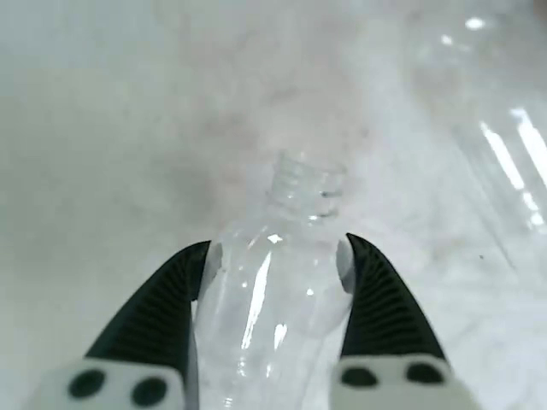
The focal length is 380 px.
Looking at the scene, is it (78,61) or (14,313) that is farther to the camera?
(14,313)

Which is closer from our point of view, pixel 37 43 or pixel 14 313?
pixel 37 43

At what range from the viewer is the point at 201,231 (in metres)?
0.14

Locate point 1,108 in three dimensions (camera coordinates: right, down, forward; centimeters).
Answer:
(-9.0, -3.1, 12.3)

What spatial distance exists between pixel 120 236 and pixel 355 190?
0.09 meters

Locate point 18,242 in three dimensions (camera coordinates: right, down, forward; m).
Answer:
(-0.095, 0.013, 0.139)

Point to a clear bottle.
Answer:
(278, 299)

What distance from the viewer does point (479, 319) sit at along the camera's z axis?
150mm

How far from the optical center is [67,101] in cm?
12.4

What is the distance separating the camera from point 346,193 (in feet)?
0.44

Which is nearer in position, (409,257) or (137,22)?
(137,22)

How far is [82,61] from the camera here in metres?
0.12

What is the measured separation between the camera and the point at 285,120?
0.13 metres

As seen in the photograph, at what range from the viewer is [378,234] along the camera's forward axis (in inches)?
5.48

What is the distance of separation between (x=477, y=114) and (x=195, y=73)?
9.2 cm

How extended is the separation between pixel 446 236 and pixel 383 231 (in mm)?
23

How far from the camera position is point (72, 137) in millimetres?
127
